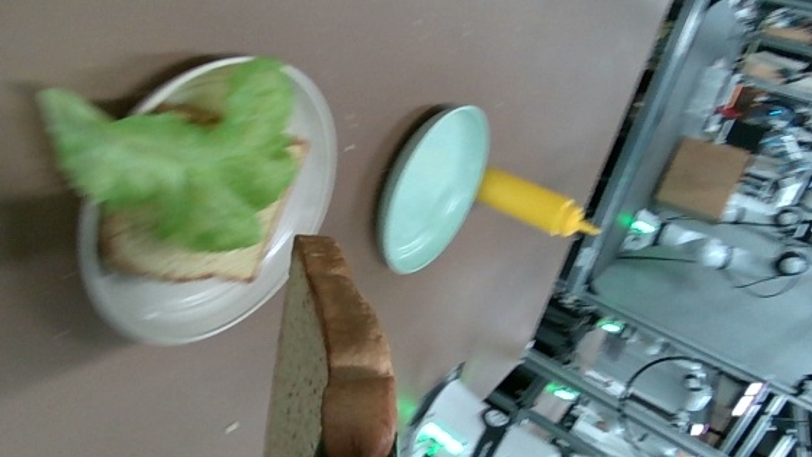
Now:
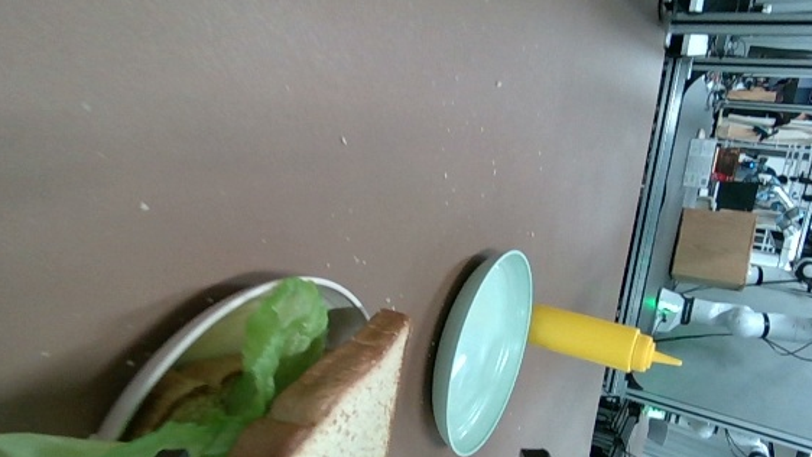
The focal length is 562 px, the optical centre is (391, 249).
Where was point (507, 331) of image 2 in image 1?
[458, 184]
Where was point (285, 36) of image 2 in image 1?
out of view
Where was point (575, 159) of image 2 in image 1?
[557, 46]
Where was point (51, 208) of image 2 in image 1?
out of view
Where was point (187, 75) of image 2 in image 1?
out of view
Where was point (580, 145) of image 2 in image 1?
[565, 33]
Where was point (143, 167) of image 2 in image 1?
out of view
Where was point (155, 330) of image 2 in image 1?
[160, 76]
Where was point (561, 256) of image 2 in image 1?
[527, 136]
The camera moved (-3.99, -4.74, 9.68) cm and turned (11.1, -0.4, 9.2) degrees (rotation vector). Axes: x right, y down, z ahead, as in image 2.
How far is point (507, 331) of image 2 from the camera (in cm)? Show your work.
Match in image 1: (458, 184)
Lens distortion: small
Without the rotation = (458, 184) rotated by (-11.1, 0.4, -9.2) degrees = (459, 283)
Disparity in x = 459 − 507 = -48 px
Pixels from centre = 459 − 391 = 68 px
Depth = (focal length × move right − pixels from centre × move ahead) ÷ disparity = (562 × (-3.99) − 68 × 9.68) ÷ (-48) = (-2242.38 − 658.24) ÷ (-48) = -2900.62 ÷ (-48) = 60.4 cm
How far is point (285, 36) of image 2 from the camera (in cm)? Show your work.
Match in image 1: out of view, so can't triangulate
Depth by eye ≈ 26.2 cm
